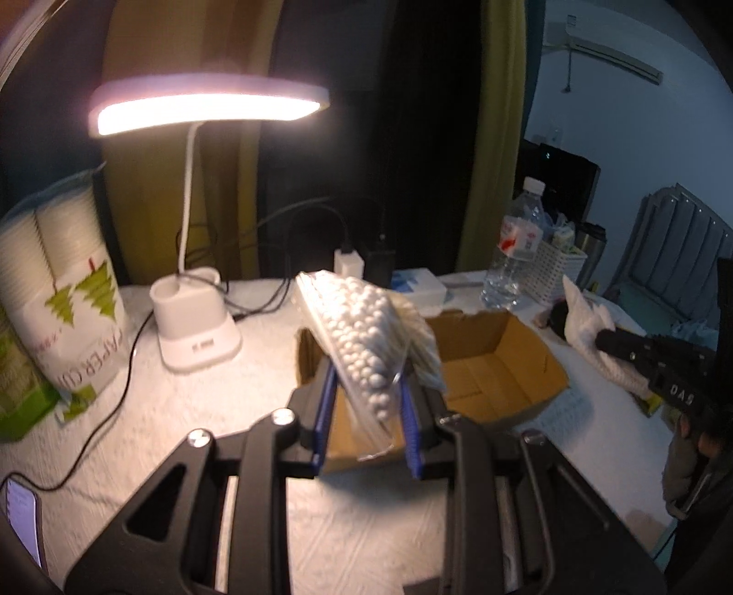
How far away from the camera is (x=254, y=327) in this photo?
13.51 inches

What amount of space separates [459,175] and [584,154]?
138.1 cm

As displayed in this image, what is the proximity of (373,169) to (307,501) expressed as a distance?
2.699 feet

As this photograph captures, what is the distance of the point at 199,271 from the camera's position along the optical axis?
30.0 centimetres

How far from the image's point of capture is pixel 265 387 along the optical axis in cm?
27.1

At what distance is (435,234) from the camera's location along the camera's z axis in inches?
42.24

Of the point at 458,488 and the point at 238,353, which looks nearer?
the point at 458,488

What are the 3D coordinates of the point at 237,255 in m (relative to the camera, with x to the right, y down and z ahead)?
(-0.251, -0.080, 0.516)

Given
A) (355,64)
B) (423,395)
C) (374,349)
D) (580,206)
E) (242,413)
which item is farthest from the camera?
(580,206)

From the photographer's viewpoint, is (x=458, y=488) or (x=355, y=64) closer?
(x=458, y=488)

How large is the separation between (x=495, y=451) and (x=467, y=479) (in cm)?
1.9

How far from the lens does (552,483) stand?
0.05 m

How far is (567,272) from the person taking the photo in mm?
431

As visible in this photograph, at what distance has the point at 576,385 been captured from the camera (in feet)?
1.00

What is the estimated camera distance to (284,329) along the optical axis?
34.9 centimetres

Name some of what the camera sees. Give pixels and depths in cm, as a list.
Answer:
- lit desk lamp (197, 321): 29.0 cm
- open cardboard box (495, 366): 32.8 cm

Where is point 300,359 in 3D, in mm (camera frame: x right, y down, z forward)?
(-54, 54, 231)

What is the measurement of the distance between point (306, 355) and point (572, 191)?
189.5 centimetres
